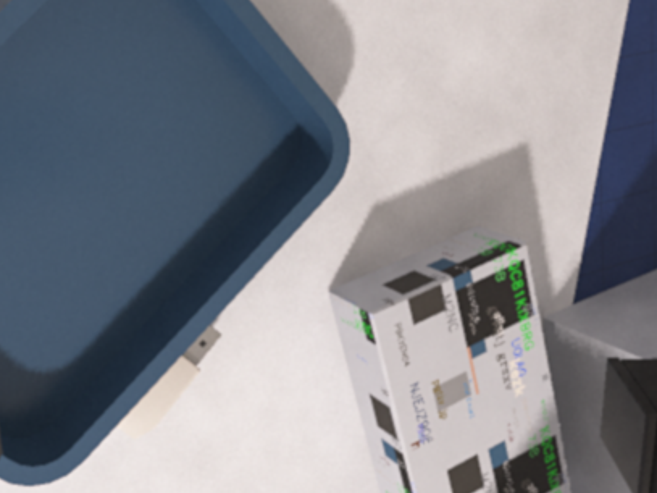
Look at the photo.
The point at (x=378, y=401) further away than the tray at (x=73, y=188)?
yes
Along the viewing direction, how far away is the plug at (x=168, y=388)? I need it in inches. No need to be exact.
12 inches
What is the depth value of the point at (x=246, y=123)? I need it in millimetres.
297 millimetres
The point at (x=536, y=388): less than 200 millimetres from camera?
no
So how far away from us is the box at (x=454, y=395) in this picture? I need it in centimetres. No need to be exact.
32 centimetres
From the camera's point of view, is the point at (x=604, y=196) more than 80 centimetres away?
no
